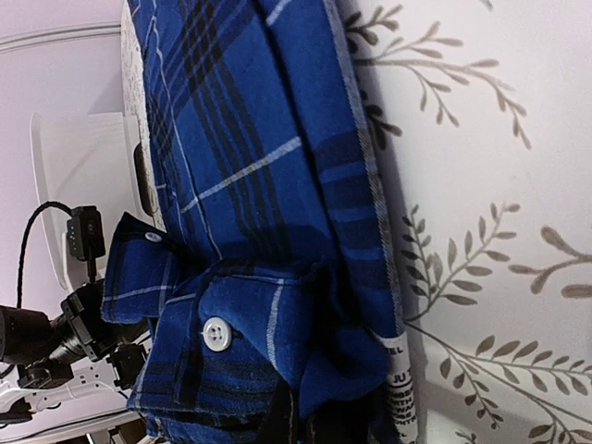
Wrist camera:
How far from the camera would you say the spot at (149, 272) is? 17.2 cm.
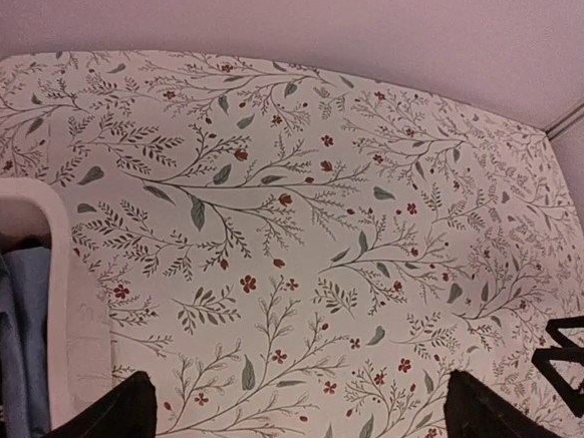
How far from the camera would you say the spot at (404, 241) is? 41.1 cm.
